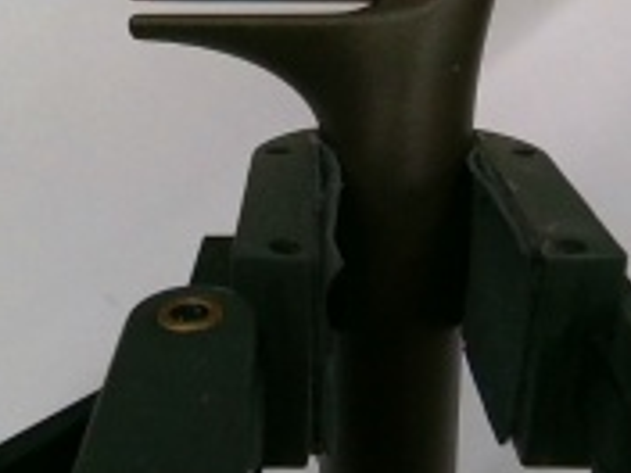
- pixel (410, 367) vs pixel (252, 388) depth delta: 1.3 inches
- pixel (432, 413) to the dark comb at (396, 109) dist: 1.6 inches
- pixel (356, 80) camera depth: 3.7 inches
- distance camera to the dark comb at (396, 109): 3.7 inches
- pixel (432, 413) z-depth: 4.0 inches
